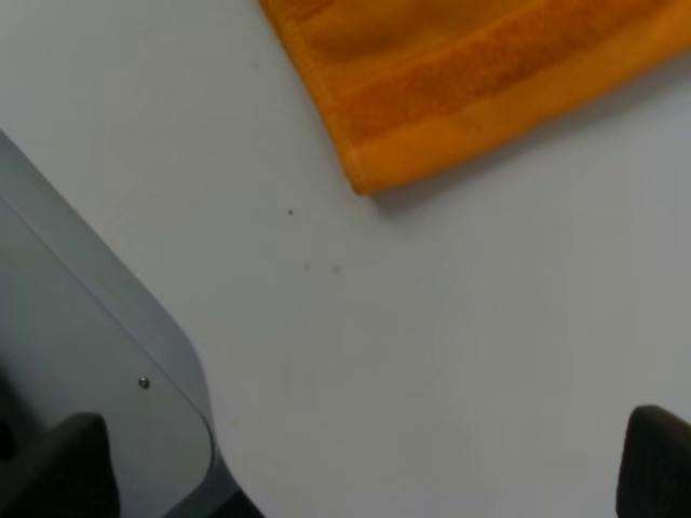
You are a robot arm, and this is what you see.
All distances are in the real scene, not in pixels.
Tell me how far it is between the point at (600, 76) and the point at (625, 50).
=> 1.1 cm
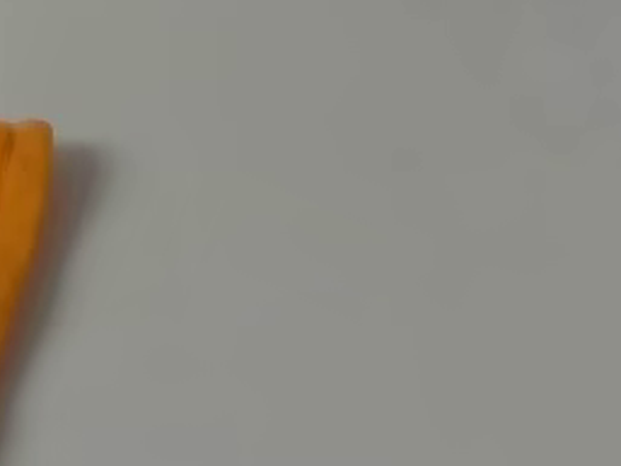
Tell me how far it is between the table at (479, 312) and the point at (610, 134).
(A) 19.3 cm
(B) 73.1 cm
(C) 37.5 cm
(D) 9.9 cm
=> D
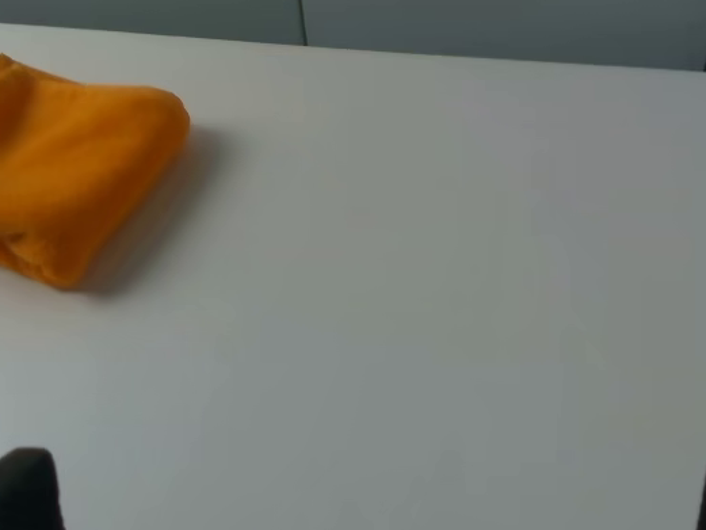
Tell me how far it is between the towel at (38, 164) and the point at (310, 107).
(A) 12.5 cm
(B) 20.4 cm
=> B
